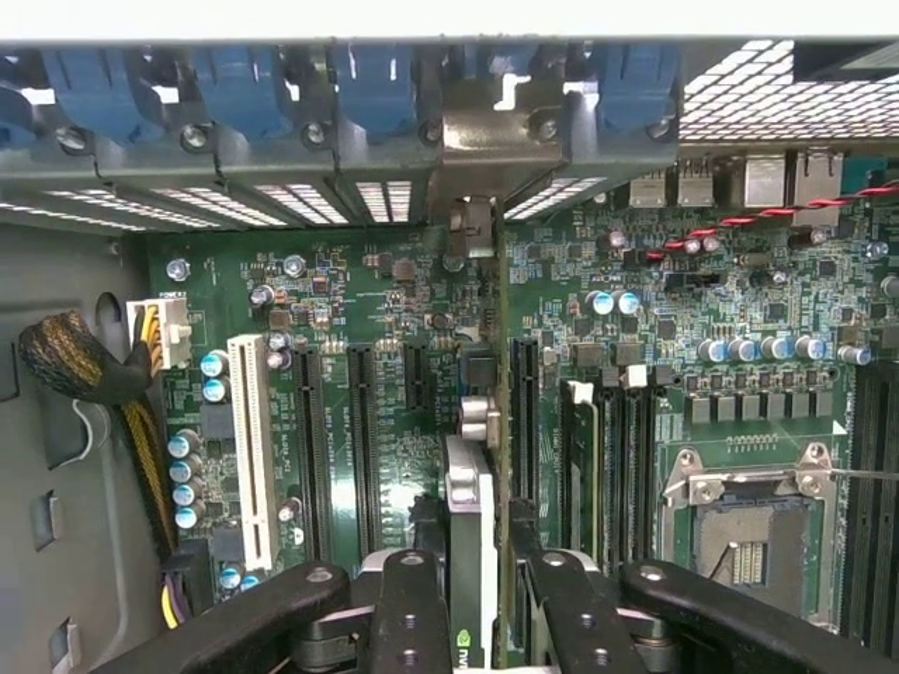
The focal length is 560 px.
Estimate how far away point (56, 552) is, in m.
0.154
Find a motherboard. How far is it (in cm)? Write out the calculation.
Position in the image: (681, 385)
Edge pixels: (166, 416), (851, 416)
Span in the image = 851 - 166 = 685 px
Actual span: about 27.5 cm
Depth = focal length * actual span / span in the image = 560 * 27.5 / 685 = 22.5 cm
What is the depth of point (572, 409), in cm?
20.5
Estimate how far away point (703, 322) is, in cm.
21.8
